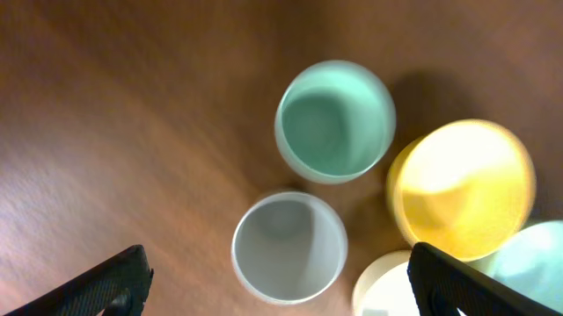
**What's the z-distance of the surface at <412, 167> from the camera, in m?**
0.283 meters

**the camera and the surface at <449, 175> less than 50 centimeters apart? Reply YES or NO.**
YES

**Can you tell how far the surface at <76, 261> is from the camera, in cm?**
26.7 centimeters

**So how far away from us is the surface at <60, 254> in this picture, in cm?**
26.6 centimeters

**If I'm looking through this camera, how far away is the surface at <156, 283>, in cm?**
27.4 centimeters

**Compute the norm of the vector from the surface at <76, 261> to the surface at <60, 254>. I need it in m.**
0.015 meters

